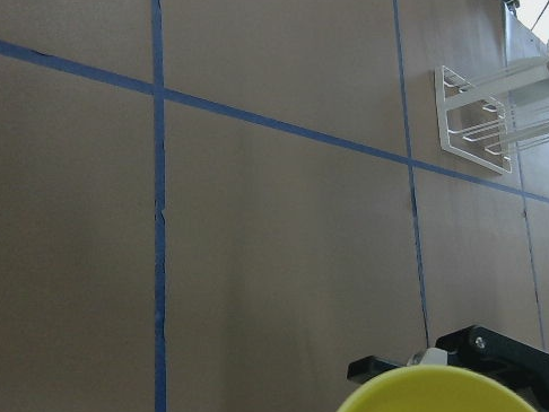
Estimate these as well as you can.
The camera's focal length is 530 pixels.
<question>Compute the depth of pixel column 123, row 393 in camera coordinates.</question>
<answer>377 millimetres</answer>
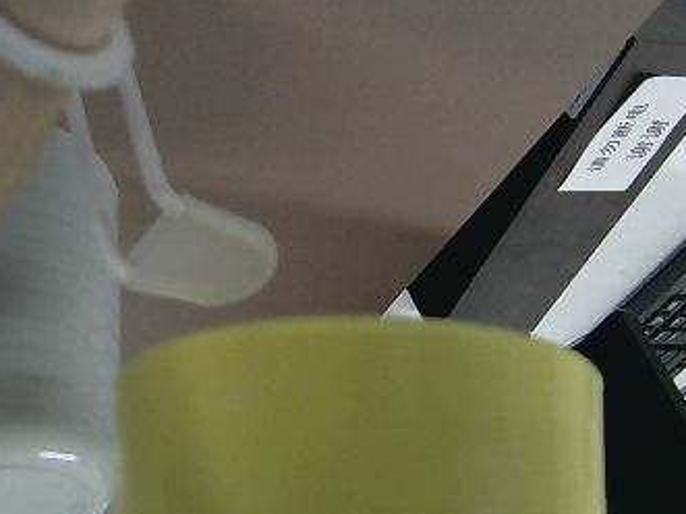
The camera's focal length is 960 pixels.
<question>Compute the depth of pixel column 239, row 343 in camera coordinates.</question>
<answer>119 millimetres</answer>
